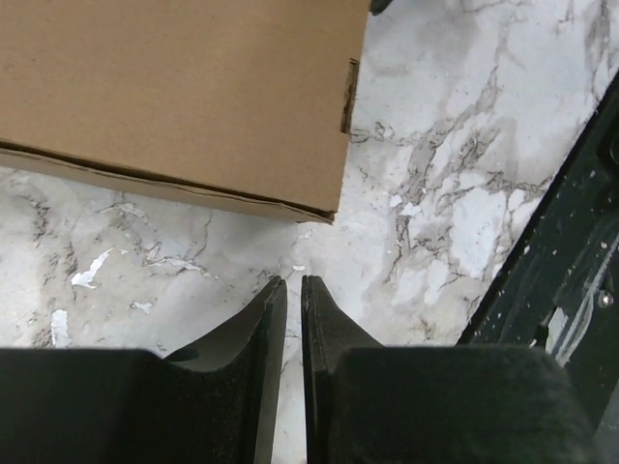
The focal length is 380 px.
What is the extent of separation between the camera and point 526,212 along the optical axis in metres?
0.245

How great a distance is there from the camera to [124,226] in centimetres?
16.4

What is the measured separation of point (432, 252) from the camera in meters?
0.219

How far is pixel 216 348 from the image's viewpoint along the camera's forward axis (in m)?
0.078

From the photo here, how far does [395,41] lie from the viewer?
8.51 inches

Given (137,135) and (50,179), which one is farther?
(50,179)

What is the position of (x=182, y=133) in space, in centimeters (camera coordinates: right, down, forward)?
(-4.2, -3.3, 12.2)

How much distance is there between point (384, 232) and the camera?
0.208 meters

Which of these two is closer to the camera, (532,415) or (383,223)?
(532,415)

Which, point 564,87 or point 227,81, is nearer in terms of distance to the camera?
point 227,81

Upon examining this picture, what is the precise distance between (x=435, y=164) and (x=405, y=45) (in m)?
0.071

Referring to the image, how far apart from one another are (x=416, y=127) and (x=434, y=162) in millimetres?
23

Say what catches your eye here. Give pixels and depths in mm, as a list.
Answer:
- paper box (175, 97): 122 mm

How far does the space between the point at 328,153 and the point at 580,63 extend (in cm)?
24.7

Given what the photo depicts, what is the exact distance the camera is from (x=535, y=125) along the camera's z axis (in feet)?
0.826

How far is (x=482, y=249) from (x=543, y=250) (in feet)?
0.173

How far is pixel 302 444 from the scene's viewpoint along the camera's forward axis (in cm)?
18.7

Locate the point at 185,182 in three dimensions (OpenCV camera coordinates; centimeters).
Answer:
(-4.2, -1.8, 12.4)
